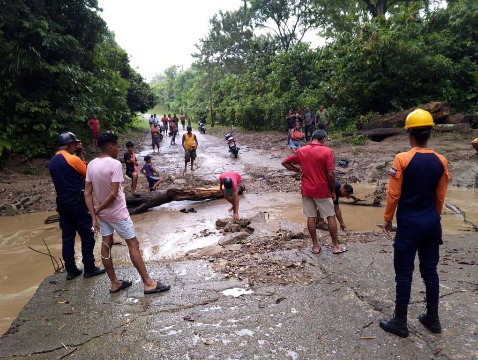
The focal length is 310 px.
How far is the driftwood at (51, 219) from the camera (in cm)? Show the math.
Endpoints: (44, 221), (59, 217)
Actual size: about 36.5 cm
Apparent size = sqrt((59 - 44)^2 + (221 - 217)^2) = 16 px
Depth = focal length * actual size / apparent size = 310 * 36.5 / 16 = 707.2 cm
